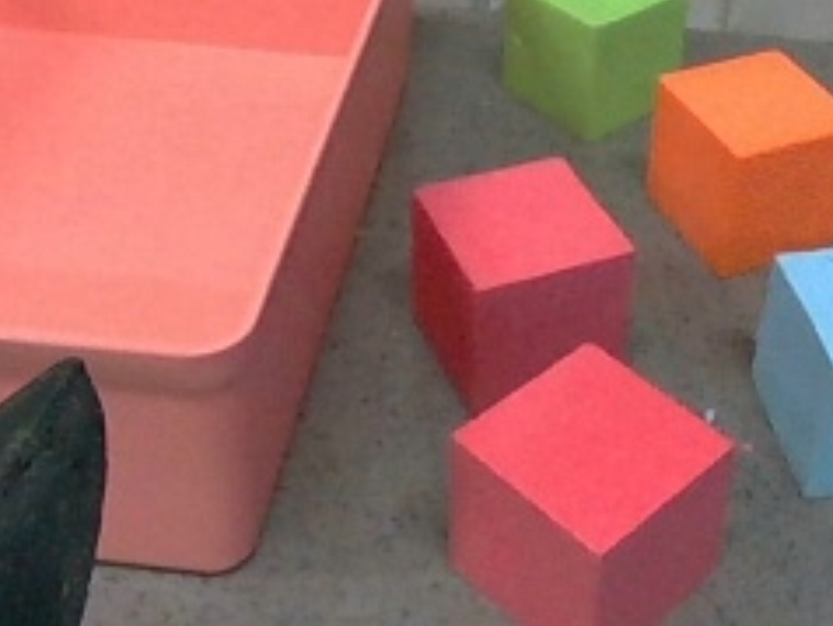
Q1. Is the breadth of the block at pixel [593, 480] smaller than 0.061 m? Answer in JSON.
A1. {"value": false}

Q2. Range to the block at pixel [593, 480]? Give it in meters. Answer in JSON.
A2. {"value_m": 0.390}

